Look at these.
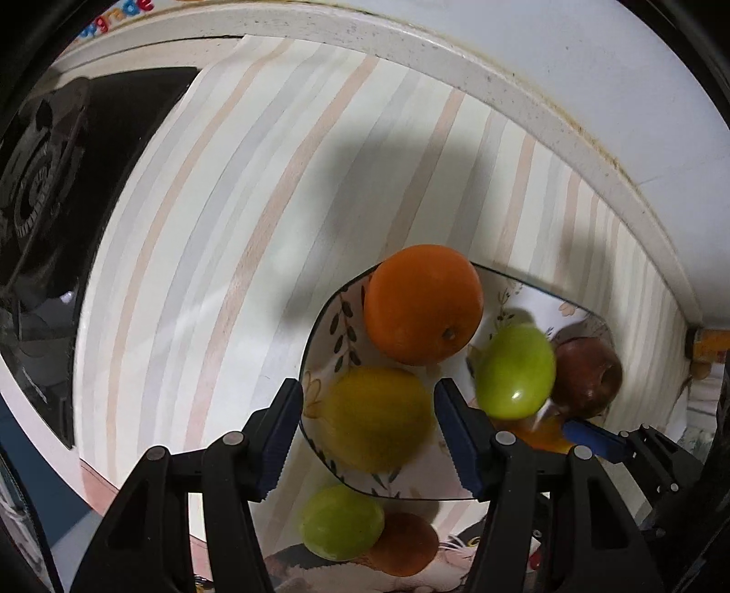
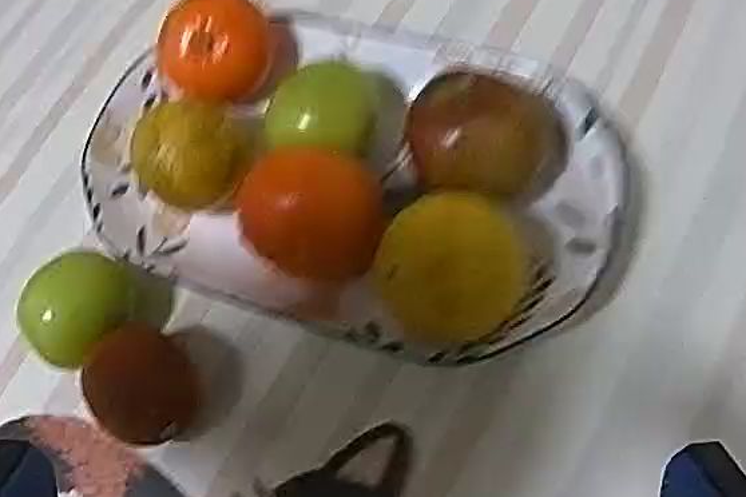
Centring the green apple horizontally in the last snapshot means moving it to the right.
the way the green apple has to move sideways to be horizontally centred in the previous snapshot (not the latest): left.
